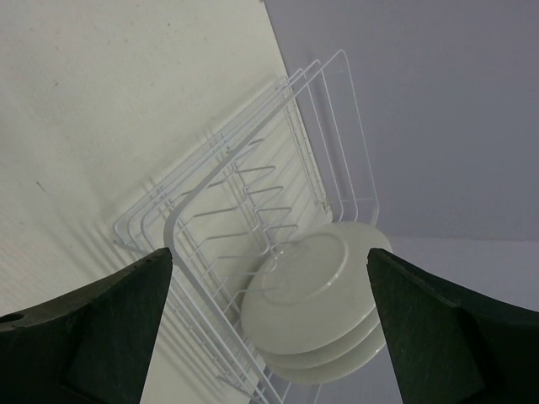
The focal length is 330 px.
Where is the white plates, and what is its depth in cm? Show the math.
Location: (312, 307)
Edges: (255, 344), (379, 232)
Size in the image = sqrt((379 - 255)**2 + (344 - 232)**2) = 167 px
Physical size ~ 18.6 cm
Depth = focal length * physical size / size in the image = 330 * 18.6 / 167 = 36.8 cm
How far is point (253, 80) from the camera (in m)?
0.476
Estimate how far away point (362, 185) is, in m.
0.648
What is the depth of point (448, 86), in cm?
47.5
